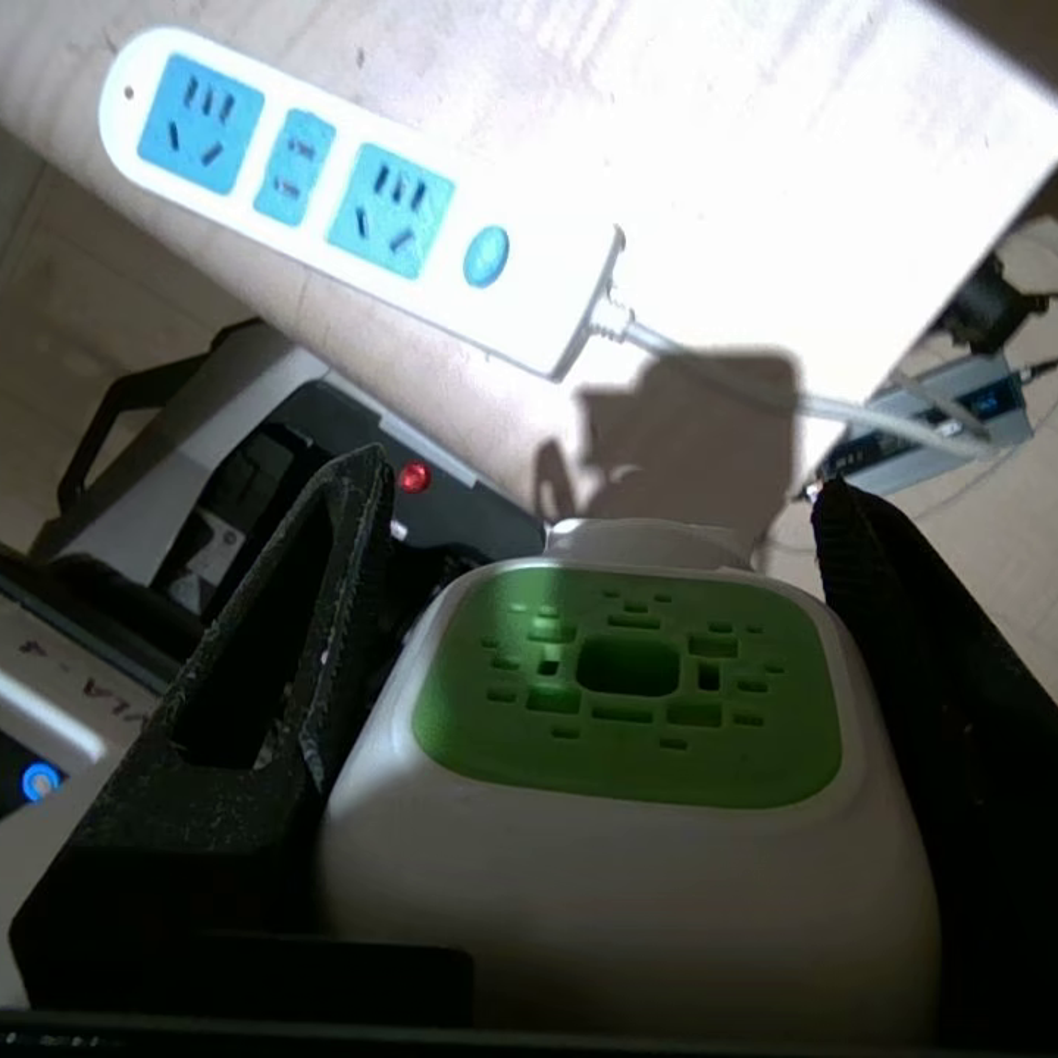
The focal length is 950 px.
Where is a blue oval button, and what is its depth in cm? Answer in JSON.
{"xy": [490, 247], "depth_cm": 30.8}
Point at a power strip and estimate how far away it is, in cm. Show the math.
Location: (293, 166)
Endpoints: (105, 82), (593, 306)
Size in the image = √((593 - 105)² + (306 - 82)²) = 537 px
Real size ≈ 18.7 cm
Depth = focal length × real size / size in the image = 950 × 18.7 / 537 = 33.1 cm
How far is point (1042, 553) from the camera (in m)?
1.092
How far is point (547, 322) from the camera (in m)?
0.314
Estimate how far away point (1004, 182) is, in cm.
32.1
